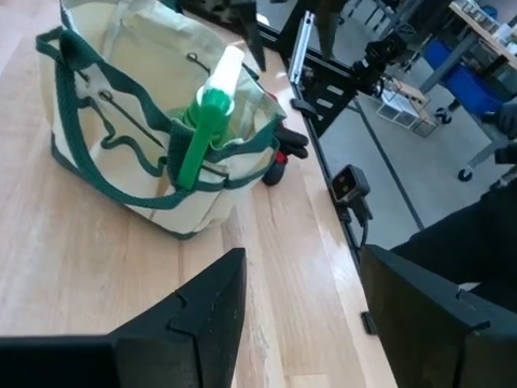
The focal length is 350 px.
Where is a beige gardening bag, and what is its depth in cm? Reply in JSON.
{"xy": [128, 57], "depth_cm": 33.8}
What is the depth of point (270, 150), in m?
0.287
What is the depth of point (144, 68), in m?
0.344
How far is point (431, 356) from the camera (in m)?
0.069
